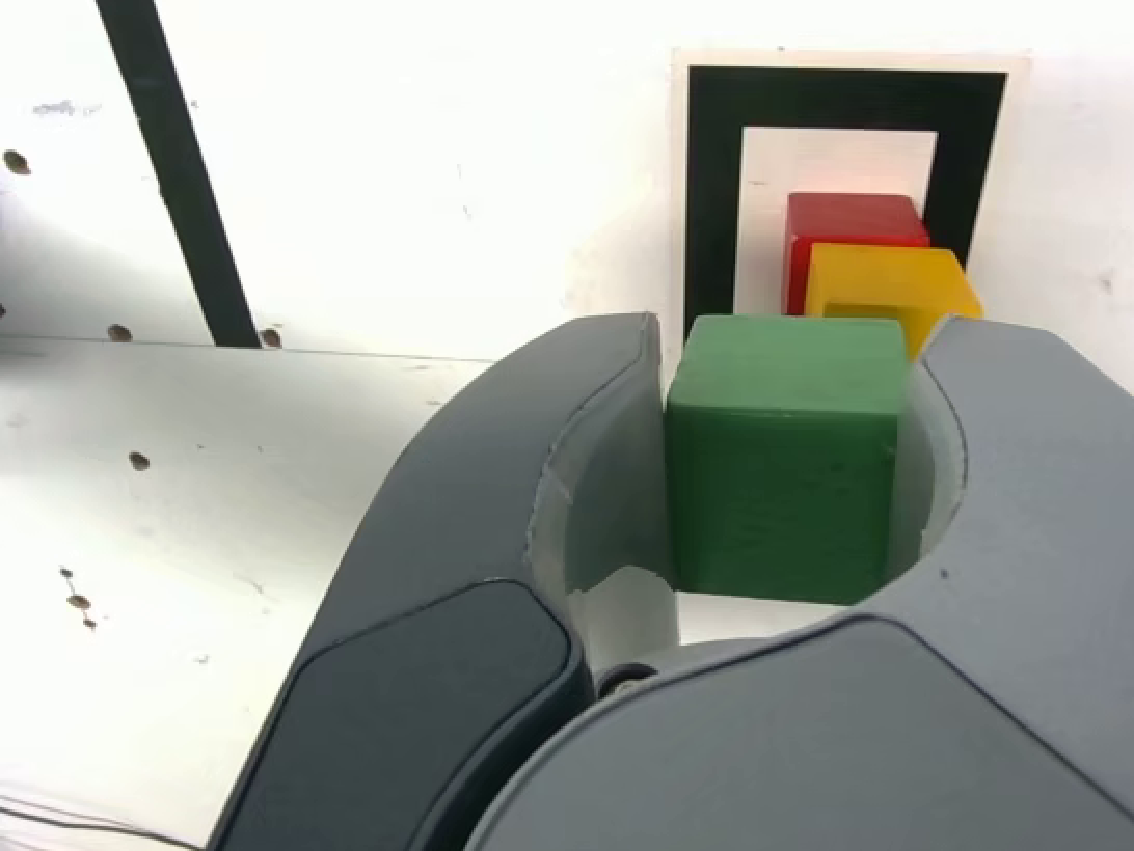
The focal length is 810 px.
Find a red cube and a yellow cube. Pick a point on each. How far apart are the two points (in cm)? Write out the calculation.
Red cube: at (823, 218), depth ≈ 25.0 cm
Yellow cube: at (910, 287), depth ≈ 20.8 cm
Gap in the image plane ≈ 3.0 cm
Depth gap = 25.0 − 20.8 = 4.2 cm
Total distance = √(gap in the image plane² + depth gap²) = √(3.0² + 4.2²) = 5.2 cm
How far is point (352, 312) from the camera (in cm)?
31.1
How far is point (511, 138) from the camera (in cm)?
26.9
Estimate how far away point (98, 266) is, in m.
0.310
